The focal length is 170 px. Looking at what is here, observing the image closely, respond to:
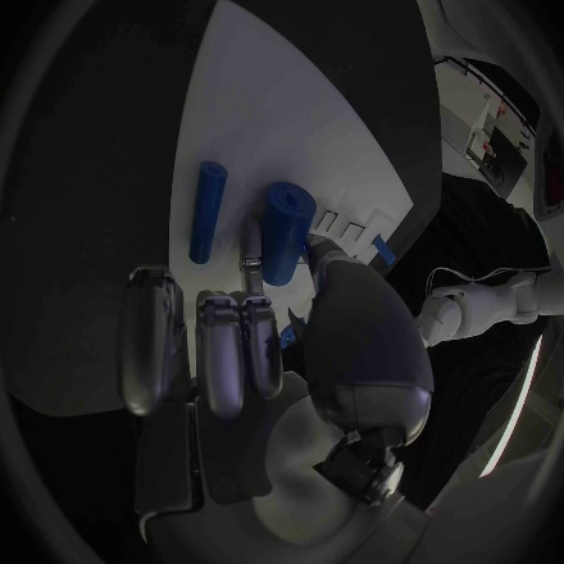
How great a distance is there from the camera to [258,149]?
8.8 centimetres

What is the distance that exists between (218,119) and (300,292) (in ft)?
0.731

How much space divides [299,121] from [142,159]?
9.0cm

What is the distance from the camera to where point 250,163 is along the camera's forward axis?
9.3 centimetres

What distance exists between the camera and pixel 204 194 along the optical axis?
0.250ft

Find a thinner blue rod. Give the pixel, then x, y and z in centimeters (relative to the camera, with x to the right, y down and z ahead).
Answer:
(205, 212), at (-4.0, -2.9, 8.2)

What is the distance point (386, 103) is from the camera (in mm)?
101

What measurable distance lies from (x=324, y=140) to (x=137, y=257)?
147mm

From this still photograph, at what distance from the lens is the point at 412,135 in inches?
5.58

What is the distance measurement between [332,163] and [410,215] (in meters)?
0.332

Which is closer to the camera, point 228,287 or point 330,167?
point 330,167

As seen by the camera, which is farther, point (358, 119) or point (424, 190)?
point (424, 190)

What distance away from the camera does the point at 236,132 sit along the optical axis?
0.076m

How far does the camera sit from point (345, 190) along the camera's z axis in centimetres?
15.3

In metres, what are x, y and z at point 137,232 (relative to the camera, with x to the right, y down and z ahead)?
(-0.090, -0.024, 0.083)

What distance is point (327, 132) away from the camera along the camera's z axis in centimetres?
10.1

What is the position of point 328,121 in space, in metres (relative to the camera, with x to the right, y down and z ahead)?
(0.032, -0.088, 0.095)

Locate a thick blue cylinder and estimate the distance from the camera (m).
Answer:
[286, 230], 0.102 m

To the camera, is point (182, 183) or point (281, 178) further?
point (281, 178)
